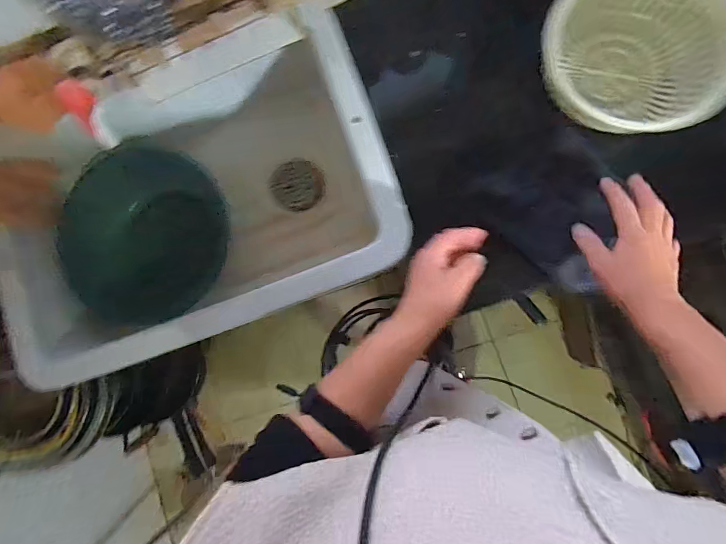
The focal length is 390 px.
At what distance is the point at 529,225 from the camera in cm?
55.0

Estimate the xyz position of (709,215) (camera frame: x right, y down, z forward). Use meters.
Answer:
(0.466, -0.079, 0.566)

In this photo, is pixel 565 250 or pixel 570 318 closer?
pixel 565 250

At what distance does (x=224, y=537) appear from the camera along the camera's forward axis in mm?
183

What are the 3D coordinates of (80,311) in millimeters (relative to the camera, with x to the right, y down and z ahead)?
(-500, 68, 661)

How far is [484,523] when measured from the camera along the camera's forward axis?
21.6cm

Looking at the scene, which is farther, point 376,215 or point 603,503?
point 376,215

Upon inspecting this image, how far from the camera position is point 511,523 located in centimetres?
21.7

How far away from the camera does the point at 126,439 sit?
982 mm

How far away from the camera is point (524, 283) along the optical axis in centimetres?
56.0

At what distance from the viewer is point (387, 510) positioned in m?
0.229

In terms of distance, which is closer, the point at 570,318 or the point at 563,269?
the point at 563,269

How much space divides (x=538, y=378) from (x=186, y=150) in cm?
106.1

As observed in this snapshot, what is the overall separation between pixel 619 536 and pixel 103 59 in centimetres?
58.9

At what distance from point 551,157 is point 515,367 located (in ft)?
2.654

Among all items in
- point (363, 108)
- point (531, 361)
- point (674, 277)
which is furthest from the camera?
point (531, 361)

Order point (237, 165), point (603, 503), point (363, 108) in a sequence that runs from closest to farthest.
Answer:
point (603, 503) < point (363, 108) < point (237, 165)

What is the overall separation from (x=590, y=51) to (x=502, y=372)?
898 millimetres

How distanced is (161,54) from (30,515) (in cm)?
93.0

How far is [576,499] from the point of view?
0.233m

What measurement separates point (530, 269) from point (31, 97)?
2.277 feet

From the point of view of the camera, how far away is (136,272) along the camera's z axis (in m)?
0.742

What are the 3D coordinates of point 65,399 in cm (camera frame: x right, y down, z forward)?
(-57.0, 24.3, 72.3)
